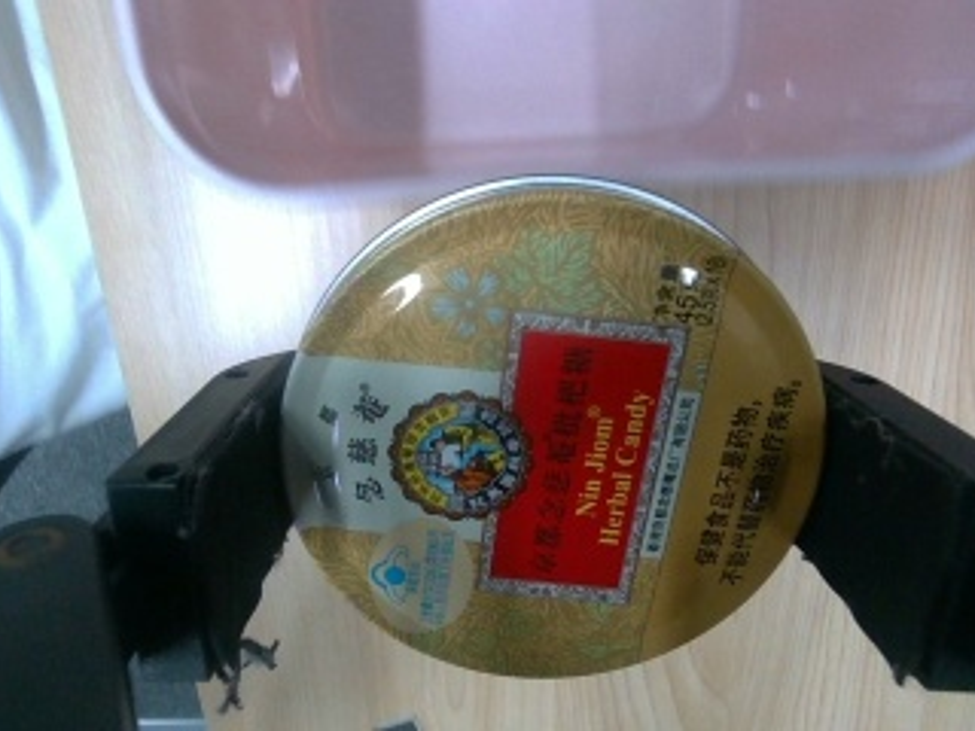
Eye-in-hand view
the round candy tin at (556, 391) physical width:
6.6 cm
